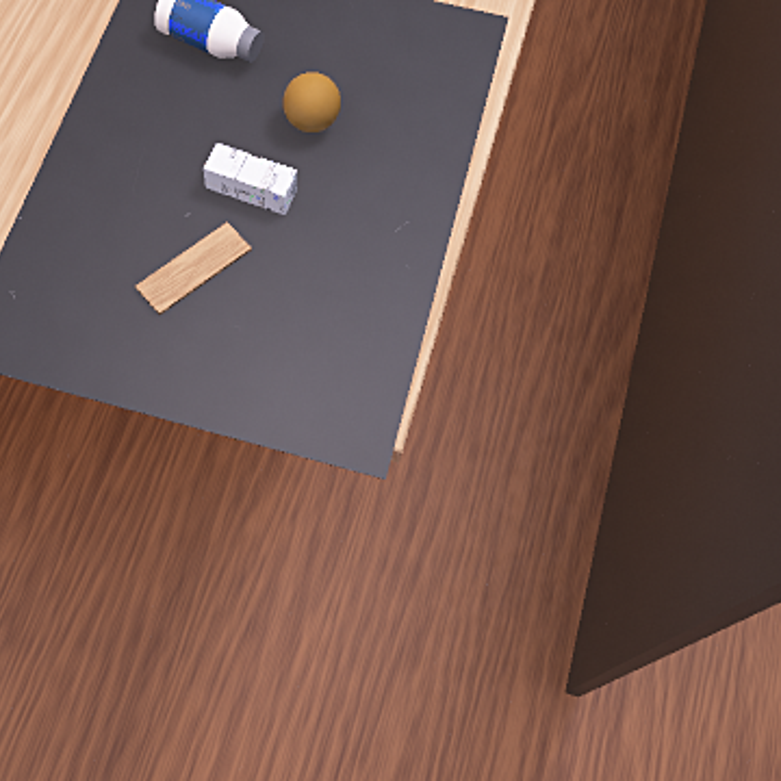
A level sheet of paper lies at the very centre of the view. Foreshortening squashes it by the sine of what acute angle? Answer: 66°
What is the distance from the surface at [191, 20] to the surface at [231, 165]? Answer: 16.3 cm
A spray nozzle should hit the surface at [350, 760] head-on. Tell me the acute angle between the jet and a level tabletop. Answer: 90°
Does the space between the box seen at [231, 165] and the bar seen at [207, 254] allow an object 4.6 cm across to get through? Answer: nope
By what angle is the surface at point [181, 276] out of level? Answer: 0°
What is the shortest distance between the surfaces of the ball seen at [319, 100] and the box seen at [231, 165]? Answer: 5.0 cm
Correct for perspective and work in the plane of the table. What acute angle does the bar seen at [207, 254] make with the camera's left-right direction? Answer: 42°
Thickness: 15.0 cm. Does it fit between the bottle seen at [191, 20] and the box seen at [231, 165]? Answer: nope
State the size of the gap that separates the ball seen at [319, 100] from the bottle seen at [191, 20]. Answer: 5.5 cm
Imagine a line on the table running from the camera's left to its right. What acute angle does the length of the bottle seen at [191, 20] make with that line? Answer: 27°
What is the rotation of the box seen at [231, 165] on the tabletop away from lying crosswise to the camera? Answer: 20°
